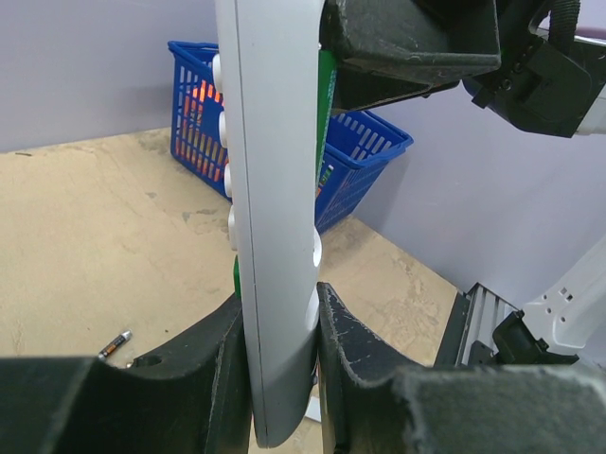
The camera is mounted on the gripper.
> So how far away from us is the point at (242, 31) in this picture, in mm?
63
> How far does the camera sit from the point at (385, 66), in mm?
94
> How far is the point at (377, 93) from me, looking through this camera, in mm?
156
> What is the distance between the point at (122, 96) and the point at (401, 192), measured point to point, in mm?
586
